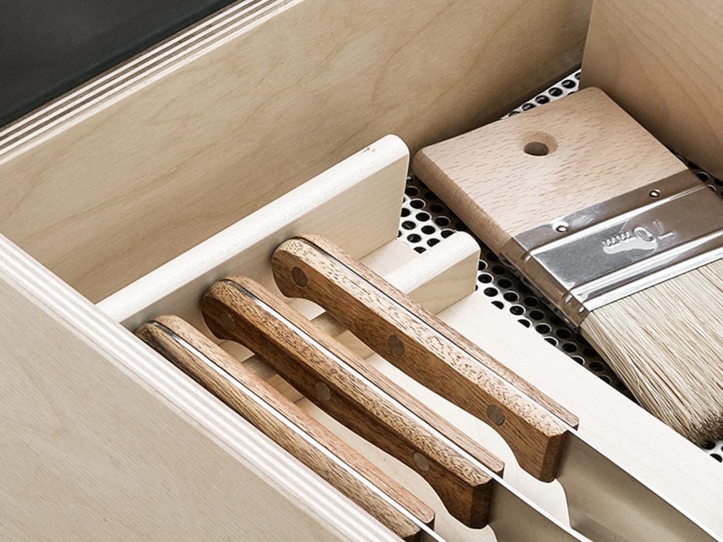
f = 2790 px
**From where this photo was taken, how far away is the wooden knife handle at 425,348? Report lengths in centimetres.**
76.4

